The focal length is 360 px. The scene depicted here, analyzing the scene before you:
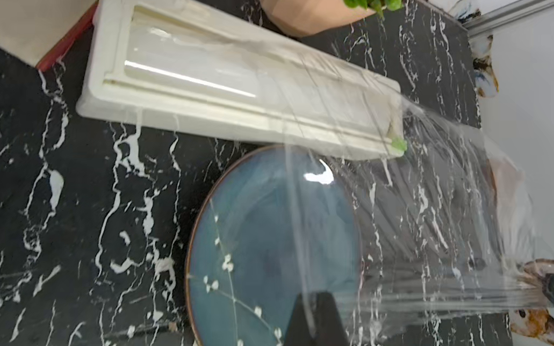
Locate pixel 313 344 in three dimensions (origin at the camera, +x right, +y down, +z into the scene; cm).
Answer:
(0.8, 3.2, 8.1)

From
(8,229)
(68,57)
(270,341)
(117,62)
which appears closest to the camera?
(117,62)

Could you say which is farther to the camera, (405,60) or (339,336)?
(405,60)

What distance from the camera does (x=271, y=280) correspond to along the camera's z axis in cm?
38.7

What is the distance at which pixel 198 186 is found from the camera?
1.188 ft

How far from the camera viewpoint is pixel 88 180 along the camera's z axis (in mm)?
311

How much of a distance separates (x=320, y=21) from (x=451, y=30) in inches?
18.50

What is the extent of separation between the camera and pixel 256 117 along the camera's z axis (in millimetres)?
320

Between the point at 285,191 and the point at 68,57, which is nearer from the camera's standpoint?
the point at 68,57

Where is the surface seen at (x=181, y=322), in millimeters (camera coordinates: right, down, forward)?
(-80, 117, 348)

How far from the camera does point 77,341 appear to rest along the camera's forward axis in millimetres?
305

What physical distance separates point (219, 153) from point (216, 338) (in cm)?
15.3

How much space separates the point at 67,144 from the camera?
0.996 feet

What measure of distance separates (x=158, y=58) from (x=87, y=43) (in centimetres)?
9.0

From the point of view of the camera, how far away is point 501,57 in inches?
28.75

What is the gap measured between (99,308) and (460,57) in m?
0.735

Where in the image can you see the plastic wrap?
[425, 239]

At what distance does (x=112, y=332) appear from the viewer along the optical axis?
31.8 centimetres
